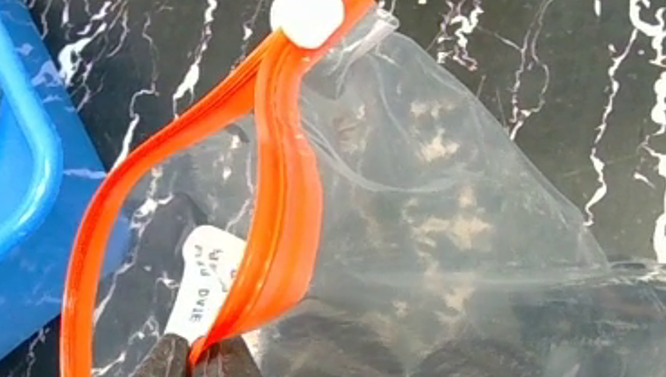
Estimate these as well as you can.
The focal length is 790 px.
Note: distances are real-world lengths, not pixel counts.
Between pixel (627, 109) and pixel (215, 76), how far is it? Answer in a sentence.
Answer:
In the real scene, pixel (215, 76) and pixel (627, 109) are separated by 0.262m, point to point.
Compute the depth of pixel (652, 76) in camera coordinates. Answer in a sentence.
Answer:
Along the camera's viewing axis, pixel (652, 76) is 0.429m out.
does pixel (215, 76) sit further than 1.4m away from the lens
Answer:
no
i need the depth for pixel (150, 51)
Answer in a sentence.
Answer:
From where the picture was taken, pixel (150, 51) is about 0.580m away.
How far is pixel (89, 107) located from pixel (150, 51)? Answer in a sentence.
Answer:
In the real scene, pixel (89, 107) and pixel (150, 51) are separated by 0.063m, point to point.
